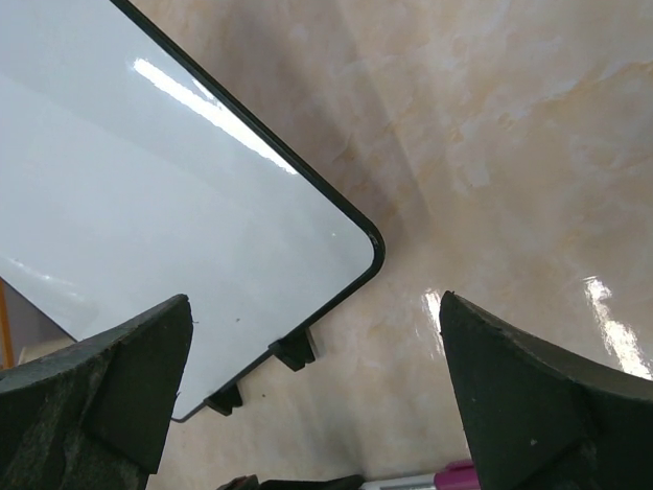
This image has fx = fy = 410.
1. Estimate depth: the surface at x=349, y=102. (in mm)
I'd say 290 millimetres.
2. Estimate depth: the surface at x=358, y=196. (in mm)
I'd say 291 millimetres.
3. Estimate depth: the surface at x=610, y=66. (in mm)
I'd say 179 millimetres.
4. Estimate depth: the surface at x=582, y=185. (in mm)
I'd say 192 millimetres.
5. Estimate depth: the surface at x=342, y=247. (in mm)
I'd say 244 millimetres.
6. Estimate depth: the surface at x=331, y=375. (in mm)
I'd say 329 millimetres.
